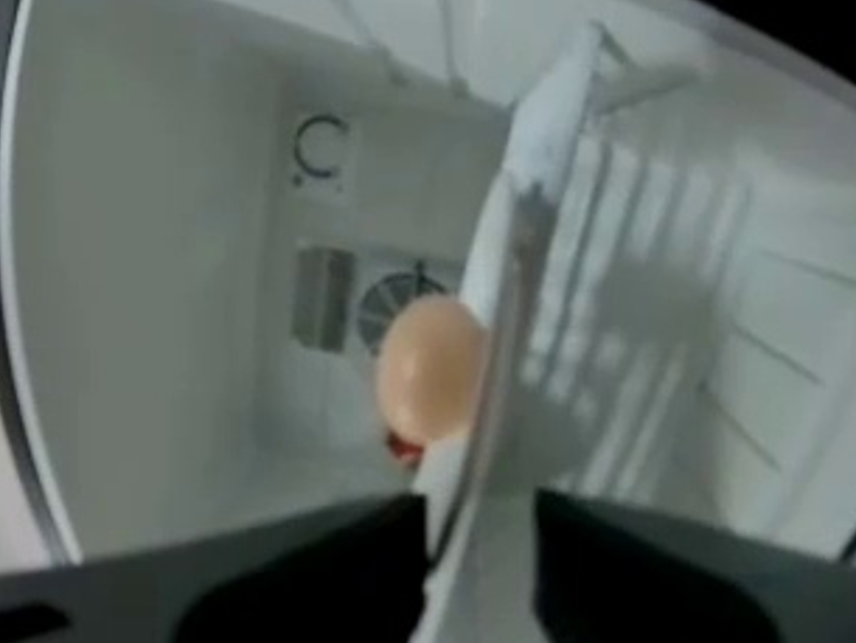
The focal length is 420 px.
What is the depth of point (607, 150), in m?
0.308
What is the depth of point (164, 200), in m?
0.190
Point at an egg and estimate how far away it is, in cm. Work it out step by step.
Pixel: (425, 372)
Edge pixels: (430, 293), (430, 445)
Size in the image = 445 − 293 = 152 px
Real size ≈ 5.6 cm
Depth = focal length × real size ÷ size in the image = 420 × 5.6 ÷ 152 = 15.5 cm
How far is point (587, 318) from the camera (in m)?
0.346
